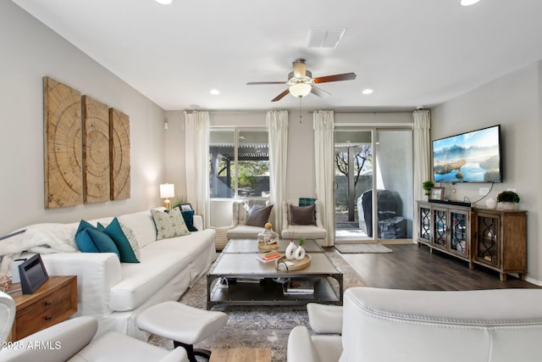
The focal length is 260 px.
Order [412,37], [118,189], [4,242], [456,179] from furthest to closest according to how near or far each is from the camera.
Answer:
1. [456,179]
2. [118,189]
3. [412,37]
4. [4,242]

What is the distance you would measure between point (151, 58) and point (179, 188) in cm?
265

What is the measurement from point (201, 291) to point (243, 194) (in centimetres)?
248

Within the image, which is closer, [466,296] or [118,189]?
[466,296]

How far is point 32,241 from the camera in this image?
1.90 metres

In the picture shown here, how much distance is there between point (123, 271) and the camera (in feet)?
7.18

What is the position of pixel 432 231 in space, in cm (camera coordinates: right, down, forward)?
(273, 85, 439)

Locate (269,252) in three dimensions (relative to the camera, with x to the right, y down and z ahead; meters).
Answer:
(-0.01, 0.78, 2.83)

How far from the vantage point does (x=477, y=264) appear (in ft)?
12.0

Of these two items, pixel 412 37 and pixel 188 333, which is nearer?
pixel 188 333

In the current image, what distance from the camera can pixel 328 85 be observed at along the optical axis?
3734mm

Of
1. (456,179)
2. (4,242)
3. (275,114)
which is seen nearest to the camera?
(4,242)

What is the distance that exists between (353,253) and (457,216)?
1.63 m

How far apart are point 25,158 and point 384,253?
4.69 m

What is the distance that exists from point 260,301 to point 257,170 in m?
3.14

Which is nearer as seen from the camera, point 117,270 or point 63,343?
point 63,343

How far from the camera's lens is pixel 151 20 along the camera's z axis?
2.19m

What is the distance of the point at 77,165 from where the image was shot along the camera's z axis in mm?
2619

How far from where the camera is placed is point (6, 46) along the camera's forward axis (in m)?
1.93

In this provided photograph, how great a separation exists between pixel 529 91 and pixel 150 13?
4229mm

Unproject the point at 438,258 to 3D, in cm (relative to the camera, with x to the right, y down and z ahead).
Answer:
(265, 122, 410)

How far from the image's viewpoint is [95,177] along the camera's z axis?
2867 millimetres

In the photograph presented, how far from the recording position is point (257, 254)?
2.83 m
